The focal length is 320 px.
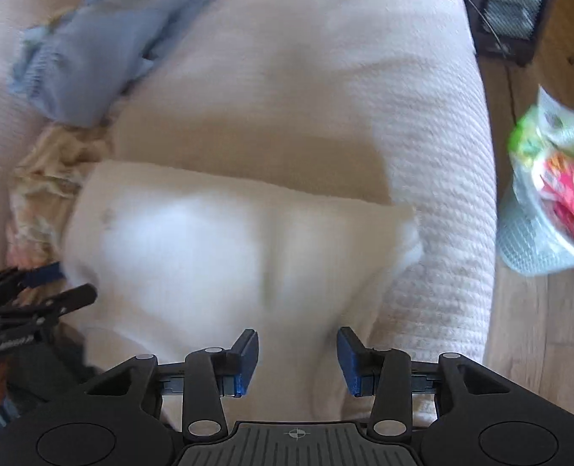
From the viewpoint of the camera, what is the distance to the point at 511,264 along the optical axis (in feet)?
1.652

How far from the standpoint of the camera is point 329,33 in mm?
290

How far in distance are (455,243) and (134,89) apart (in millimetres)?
418

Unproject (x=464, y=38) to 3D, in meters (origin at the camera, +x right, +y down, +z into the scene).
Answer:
(0.218, -0.252, 0.296)

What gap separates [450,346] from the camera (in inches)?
8.25

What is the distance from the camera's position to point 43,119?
0.365 metres

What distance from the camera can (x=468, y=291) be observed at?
21.9 centimetres

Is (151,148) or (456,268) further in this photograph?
(151,148)

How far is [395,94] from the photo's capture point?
255 millimetres

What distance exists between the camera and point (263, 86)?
0.293m

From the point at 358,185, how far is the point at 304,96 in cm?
10.3

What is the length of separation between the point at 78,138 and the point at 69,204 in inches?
3.57

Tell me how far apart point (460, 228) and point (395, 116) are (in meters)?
0.109

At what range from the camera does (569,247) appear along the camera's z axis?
0.919ft

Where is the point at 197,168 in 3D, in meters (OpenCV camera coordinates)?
(-0.089, -0.065, 0.303)

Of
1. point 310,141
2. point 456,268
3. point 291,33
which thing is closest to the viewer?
point 456,268

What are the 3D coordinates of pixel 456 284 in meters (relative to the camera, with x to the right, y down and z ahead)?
(0.131, 0.038, 0.219)

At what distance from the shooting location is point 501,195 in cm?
57.4

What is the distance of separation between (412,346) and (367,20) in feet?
1.090

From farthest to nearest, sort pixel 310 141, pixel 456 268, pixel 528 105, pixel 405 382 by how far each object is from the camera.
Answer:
pixel 528 105, pixel 310 141, pixel 456 268, pixel 405 382

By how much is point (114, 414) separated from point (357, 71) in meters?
0.309

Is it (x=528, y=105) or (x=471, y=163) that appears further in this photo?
(x=528, y=105)

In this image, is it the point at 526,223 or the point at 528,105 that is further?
the point at 528,105
